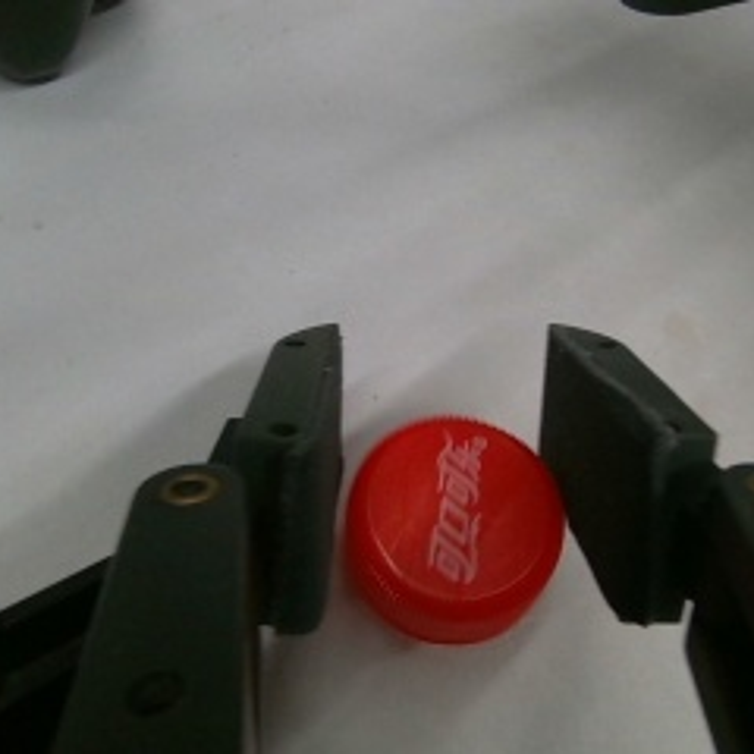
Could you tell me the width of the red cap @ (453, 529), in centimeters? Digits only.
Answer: 2.9
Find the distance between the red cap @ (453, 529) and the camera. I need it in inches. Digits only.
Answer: 3.4
